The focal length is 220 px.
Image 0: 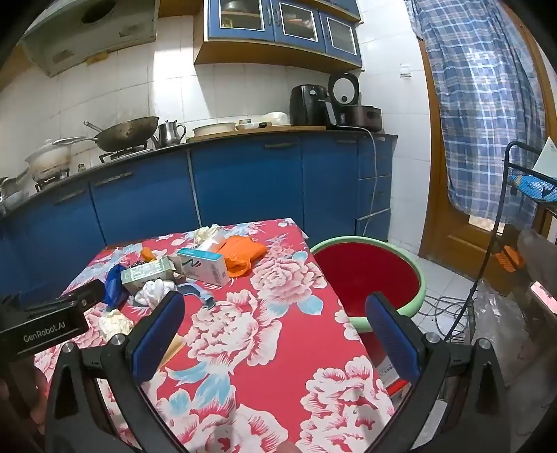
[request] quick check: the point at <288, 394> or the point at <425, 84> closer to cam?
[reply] point at <288, 394>
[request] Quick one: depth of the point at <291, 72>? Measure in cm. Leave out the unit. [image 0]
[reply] 123.2
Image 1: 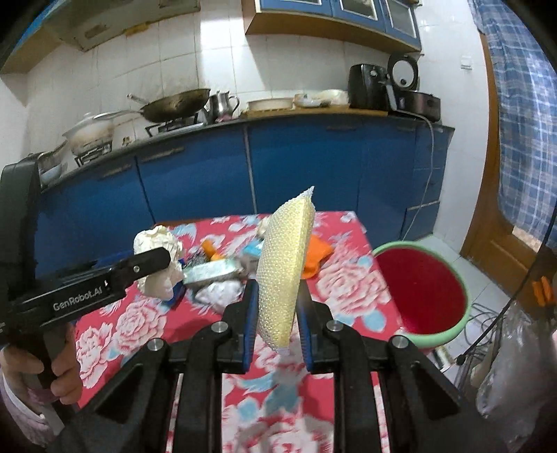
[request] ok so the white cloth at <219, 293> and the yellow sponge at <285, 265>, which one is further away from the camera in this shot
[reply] white cloth
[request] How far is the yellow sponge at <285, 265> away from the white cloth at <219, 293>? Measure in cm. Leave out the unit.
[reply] 18.8
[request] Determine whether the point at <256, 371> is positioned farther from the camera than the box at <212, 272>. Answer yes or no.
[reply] no
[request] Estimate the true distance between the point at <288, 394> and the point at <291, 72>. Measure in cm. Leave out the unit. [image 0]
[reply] 165.4
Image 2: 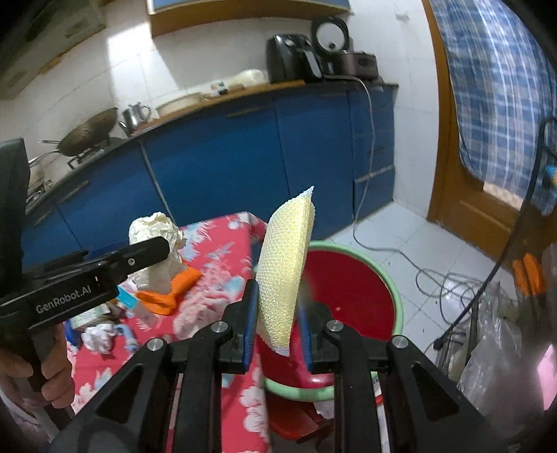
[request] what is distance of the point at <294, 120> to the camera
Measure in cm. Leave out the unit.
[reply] 74.3
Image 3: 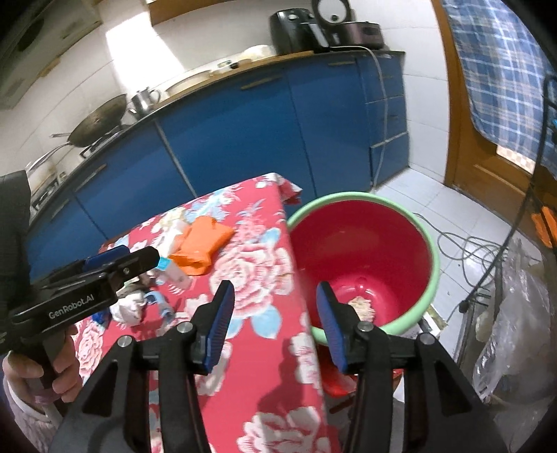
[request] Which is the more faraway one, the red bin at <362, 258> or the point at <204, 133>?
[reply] point at <204, 133>
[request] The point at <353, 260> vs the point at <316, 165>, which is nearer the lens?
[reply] point at <353, 260>
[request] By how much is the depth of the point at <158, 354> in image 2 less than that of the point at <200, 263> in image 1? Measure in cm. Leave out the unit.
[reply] 28.6
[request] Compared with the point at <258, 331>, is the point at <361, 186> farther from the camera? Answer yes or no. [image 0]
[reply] yes
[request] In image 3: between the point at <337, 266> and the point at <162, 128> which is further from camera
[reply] point at <162, 128>
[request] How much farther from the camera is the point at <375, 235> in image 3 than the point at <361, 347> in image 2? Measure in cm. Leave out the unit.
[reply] 30.7
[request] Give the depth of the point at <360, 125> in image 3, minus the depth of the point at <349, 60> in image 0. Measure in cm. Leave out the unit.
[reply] -19.6
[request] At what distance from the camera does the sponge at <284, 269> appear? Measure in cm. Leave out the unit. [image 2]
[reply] 10.9
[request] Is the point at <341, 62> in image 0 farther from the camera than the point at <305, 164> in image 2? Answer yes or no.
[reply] yes
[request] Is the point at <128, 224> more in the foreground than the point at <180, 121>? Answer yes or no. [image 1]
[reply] yes
